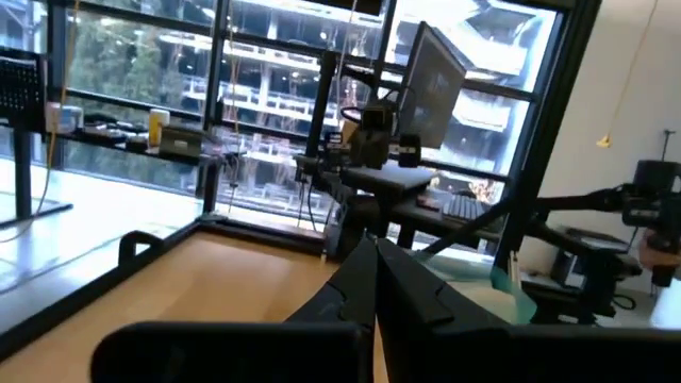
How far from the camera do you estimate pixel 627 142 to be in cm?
279.4

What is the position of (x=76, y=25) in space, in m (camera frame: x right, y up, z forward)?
(-2.518, 1.604, 3.209)

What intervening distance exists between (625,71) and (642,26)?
334 millimetres

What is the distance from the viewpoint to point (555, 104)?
2.338ft

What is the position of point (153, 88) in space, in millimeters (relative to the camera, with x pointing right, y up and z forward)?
(-1827, 1025, 3292)

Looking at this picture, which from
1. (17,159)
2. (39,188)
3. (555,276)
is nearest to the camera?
(17,159)

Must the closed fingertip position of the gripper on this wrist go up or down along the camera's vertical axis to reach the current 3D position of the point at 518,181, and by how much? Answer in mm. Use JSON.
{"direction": "up", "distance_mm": 50}

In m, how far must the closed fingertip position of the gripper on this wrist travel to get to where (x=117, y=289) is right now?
0.59

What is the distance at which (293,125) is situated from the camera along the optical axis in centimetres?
325.3

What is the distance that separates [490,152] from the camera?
10.681 feet

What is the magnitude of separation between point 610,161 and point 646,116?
16.60 inches

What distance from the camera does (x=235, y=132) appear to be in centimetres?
330.3

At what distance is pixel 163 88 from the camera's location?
3.29 meters

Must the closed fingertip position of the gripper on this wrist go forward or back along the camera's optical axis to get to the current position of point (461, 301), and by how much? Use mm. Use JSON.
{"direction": "back", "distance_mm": 44}

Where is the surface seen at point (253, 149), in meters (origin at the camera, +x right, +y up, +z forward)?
(-0.865, 0.442, 3.323)

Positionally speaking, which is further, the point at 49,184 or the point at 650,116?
the point at 49,184

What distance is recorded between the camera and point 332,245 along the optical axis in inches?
32.96

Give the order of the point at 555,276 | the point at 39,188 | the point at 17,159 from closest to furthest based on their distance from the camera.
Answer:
the point at 17,159 → the point at 39,188 → the point at 555,276

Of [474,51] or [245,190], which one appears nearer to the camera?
[474,51]

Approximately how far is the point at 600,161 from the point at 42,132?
4.05 metres

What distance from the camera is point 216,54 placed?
3102 millimetres

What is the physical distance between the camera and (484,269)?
0.80 m

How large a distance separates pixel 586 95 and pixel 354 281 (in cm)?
342.4

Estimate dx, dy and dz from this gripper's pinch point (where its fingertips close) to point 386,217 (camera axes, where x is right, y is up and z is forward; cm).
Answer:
(14.1, -5.9, 109.7)

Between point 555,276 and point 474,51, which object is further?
point 555,276

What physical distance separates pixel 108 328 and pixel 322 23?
3.05 metres

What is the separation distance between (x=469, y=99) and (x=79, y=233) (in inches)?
137.32
